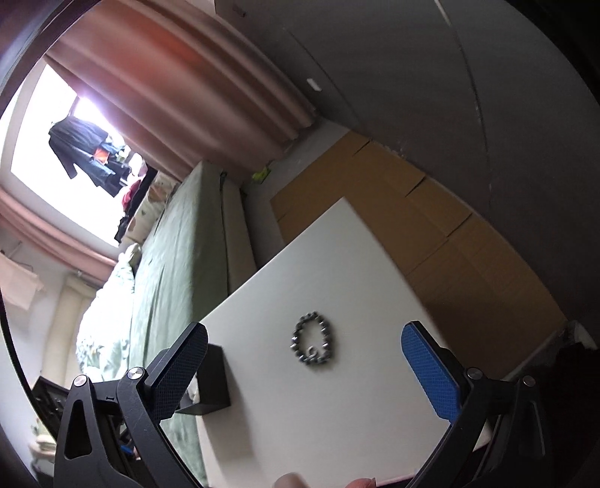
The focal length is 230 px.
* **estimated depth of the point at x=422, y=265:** 632 millimeters
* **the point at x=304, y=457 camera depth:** 192 millimeters
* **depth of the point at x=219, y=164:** 1468 millimeters
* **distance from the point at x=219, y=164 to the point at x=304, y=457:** 1660 millimeters
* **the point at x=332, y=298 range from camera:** 272 millimeters
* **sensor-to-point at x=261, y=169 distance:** 1579 millimeters
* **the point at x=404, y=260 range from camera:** 678 millimeters
